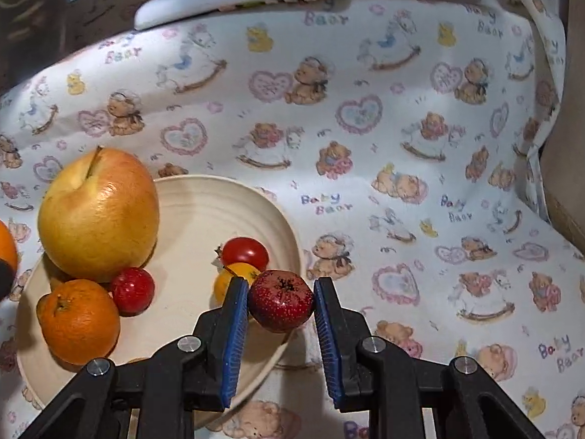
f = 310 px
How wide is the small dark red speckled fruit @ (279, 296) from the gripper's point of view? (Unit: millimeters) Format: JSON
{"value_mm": 26}
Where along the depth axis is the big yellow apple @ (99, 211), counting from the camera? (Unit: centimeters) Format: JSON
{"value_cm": 14.5}
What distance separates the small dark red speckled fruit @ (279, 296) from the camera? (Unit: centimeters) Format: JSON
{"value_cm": 11.2}
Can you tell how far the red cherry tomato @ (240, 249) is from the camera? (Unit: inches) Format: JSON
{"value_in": 6.8}
